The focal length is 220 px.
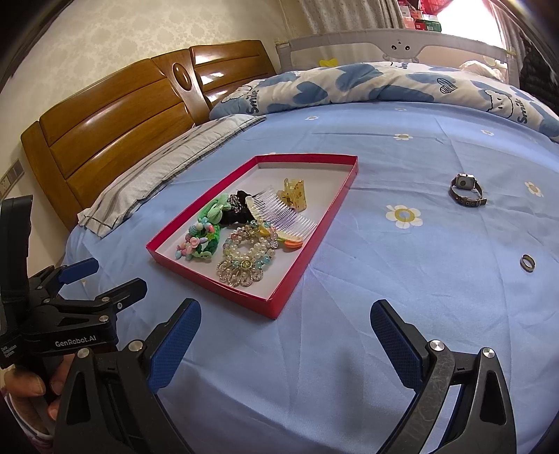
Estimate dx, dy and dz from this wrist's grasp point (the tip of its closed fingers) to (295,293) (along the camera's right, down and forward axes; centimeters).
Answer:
(0.8, 1.1, 5.5)

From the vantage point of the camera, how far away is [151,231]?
339 millimetres

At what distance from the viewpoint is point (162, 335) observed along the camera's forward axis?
0.244 feet

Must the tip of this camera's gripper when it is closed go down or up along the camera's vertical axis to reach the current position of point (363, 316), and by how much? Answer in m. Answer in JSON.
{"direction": "down", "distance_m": 0.023}

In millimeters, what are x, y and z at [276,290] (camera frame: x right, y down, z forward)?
(-6, 38, 157)

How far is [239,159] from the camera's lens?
1.632 feet

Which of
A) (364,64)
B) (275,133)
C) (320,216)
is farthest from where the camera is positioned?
(364,64)

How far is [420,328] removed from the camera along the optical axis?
0.128 metres

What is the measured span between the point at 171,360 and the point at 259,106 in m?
1.005

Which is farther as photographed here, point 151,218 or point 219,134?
point 219,134

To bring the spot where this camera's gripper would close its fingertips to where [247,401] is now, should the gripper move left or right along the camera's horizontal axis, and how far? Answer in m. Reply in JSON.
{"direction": "left", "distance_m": 0.027}

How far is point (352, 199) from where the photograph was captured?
10.81 inches

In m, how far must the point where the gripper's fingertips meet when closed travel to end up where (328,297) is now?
0.058

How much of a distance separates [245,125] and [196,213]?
58.9cm

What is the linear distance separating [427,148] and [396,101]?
0.504 m

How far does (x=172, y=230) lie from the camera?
286 mm

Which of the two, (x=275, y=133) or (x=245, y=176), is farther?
(x=275, y=133)

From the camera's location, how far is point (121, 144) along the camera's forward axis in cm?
66.6

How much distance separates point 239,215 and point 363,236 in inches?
6.10

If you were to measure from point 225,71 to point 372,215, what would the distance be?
1.402 meters

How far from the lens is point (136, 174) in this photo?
1.648 ft

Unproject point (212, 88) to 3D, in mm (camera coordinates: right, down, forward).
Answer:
(-426, -896, 991)

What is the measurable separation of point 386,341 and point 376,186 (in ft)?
0.812

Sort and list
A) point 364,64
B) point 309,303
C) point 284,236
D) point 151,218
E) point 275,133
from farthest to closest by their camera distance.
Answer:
point 364,64 → point 275,133 → point 151,218 → point 284,236 → point 309,303

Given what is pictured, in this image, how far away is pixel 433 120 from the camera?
1.499 ft

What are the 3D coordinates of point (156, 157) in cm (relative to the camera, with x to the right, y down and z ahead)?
(-46.0, -29.4, 63.3)

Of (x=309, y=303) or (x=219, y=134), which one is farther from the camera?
(x=219, y=134)
